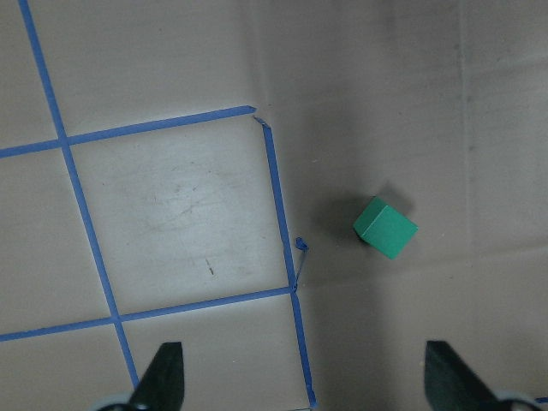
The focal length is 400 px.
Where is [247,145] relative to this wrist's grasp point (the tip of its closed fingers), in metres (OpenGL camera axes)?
(-0.047, 0.131, -0.319)

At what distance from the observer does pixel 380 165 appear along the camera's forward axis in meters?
0.49

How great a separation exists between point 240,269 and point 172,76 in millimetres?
250

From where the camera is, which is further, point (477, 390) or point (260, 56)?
point (260, 56)

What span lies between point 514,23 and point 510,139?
0.13m

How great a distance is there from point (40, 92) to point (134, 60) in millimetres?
115

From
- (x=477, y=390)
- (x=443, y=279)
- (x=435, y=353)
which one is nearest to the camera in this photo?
(x=477, y=390)

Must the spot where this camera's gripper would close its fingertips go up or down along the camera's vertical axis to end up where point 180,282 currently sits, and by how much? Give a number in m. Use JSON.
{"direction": "down", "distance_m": 0.042}

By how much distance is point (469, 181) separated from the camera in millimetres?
500

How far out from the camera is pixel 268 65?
45.7cm

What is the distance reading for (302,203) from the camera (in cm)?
49.9

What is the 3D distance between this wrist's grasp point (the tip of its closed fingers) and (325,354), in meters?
0.42

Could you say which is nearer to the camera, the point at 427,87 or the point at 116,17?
the point at 116,17

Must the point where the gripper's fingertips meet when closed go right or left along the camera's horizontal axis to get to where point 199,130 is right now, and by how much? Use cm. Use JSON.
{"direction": "left", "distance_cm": 10.3}

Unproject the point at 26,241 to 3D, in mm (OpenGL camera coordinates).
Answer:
(-313, -43, -497)

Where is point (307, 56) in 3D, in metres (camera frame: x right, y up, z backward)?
(0.036, 0.174, -0.456)

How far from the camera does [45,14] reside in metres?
0.43

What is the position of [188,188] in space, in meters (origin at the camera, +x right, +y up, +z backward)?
(-0.108, 0.023, -0.489)

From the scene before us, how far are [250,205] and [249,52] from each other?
18.0cm

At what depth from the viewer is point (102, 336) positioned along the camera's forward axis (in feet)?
1.75

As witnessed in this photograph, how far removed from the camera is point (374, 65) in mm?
461

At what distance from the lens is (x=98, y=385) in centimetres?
55.3

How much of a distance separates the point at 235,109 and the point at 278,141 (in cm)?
6.4

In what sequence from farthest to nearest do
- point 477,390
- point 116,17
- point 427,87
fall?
point 427,87 > point 116,17 > point 477,390

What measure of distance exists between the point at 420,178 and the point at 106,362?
48.5 cm

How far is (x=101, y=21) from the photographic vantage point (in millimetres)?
439

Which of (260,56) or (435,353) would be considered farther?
(260,56)
